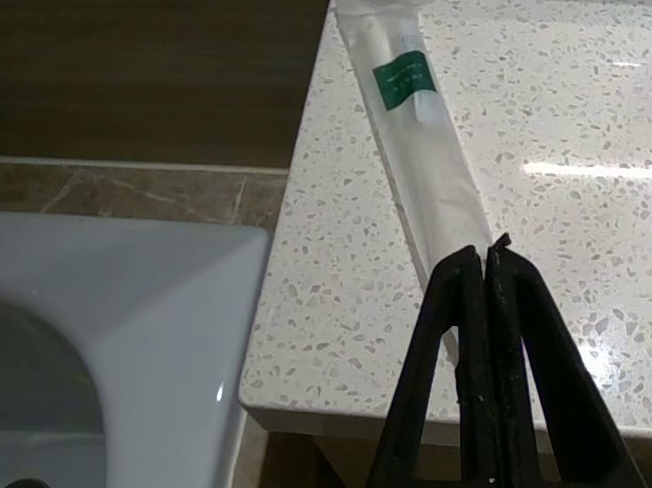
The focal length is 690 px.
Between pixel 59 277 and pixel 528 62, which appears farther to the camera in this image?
pixel 59 277

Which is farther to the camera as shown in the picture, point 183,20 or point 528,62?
point 183,20

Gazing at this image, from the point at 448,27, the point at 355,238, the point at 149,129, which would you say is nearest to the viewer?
the point at 355,238

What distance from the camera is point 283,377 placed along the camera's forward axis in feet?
0.901

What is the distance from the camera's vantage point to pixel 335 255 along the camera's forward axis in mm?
299

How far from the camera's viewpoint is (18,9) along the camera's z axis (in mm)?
546

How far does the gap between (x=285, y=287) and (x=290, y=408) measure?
0.053 meters

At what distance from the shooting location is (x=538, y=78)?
1.103ft

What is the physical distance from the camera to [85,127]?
2.143 ft

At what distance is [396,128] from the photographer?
1.043 feet

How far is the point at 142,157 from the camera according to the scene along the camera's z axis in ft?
2.229

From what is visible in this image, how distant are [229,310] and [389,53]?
279mm

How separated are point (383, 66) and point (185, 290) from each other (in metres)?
0.298

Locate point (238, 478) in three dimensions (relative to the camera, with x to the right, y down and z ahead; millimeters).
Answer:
(-64, 174, 509)

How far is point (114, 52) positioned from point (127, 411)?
0.897 ft

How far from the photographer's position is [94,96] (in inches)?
24.15

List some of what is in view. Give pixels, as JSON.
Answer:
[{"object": "green band", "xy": [404, 80]}]

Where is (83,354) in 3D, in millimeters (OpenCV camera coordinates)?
(-186, 88, 559)
